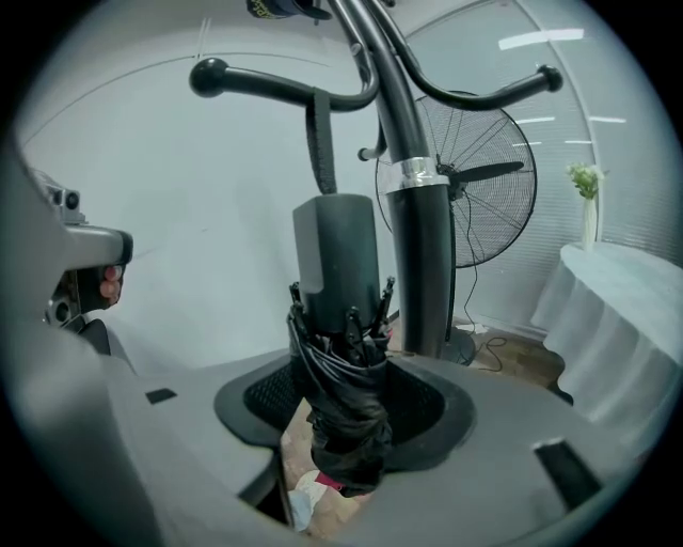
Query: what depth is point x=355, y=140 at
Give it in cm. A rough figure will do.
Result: Looks like 91 centimetres.
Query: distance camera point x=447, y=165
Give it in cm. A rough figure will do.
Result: Looks like 55 centimetres.
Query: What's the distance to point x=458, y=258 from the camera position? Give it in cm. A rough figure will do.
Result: About 73 centimetres from the camera.
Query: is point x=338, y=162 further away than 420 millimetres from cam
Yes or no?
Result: yes
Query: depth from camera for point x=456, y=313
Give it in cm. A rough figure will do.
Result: 119 centimetres.
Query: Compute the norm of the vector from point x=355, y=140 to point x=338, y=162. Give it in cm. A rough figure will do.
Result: About 25 centimetres.
